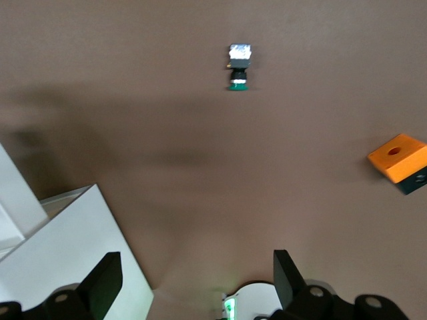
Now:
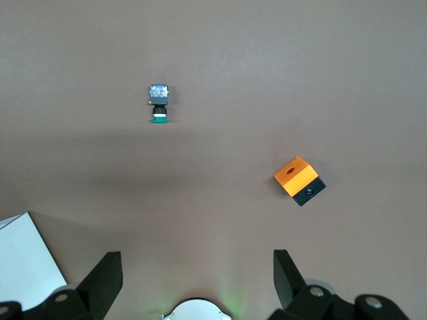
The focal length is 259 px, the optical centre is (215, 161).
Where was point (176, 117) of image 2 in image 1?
[257, 84]
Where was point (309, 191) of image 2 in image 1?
[419, 178]
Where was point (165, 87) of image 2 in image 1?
[247, 47]
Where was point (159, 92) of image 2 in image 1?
[241, 53]
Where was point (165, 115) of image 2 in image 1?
[245, 80]
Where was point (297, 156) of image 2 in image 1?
[402, 133]
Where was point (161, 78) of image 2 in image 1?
[243, 35]
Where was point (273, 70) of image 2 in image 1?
[386, 21]
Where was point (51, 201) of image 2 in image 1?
[117, 173]
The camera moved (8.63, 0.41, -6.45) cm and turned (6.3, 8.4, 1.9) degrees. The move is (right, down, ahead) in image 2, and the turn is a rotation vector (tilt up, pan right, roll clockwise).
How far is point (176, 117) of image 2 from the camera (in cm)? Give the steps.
In image 1: (257, 84)
Lens distortion: small
Corrected for the turn = (257, 84) rotated by (-6.3, -8.4, -1.9) degrees = (216, 114)
Disparity in x = 216 - 176 = 40 px
Pixels from centre = 216 - 215 = 1 px
Depth = (focal length * move right - pixels from centre * move ahead) / disparity = (259 * 8.63 - 1 * (-6.45)) / 40 = (2235.17 - (-6.45)) / 40 = 2241.62 / 40 = 56.0 cm
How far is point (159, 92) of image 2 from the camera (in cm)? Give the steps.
In image 1: (241, 53)
Lens distortion: small
Corrected for the turn = (241, 53) rotated by (-6.3, -8.4, -1.9) degrees = (200, 85)
Disparity in x = 200 - 159 = 41 px
Pixels from centre = 200 - 215 = -15 px
Depth = (focal length * move right - pixels from centre * move ahead) / disparity = (259 * 8.63 - (-15) * (-6.45)) / 41 = (2235.17 - 96.75) / 41 = 2138.42 / 41 = 52.2 cm
